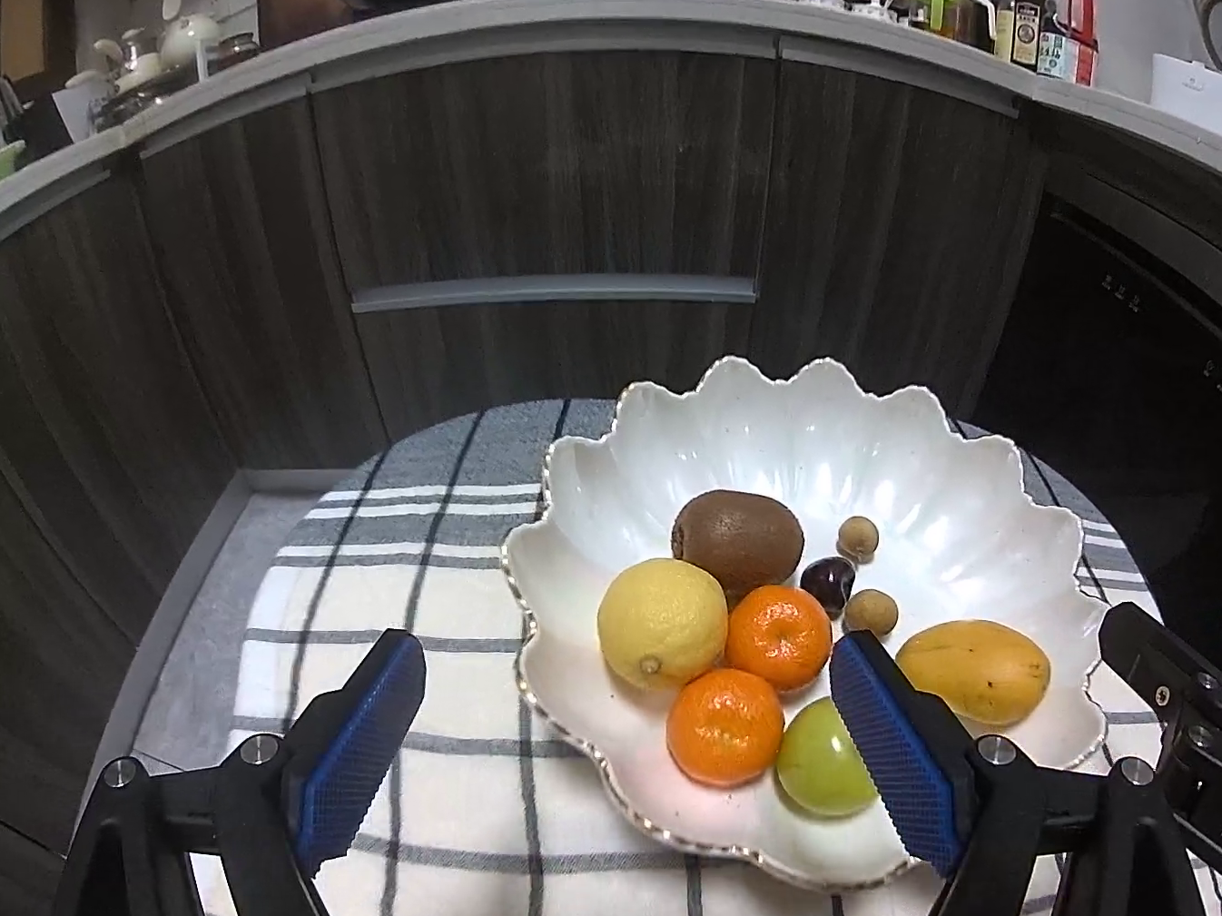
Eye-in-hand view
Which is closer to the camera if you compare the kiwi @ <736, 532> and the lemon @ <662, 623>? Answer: lemon
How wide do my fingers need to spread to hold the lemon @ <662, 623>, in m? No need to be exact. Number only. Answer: 0.05
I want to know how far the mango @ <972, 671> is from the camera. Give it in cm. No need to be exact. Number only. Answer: 19
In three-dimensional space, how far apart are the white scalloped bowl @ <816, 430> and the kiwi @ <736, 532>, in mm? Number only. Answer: 116
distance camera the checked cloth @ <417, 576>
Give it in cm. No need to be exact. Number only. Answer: 29
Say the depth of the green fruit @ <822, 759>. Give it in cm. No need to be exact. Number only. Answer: 17
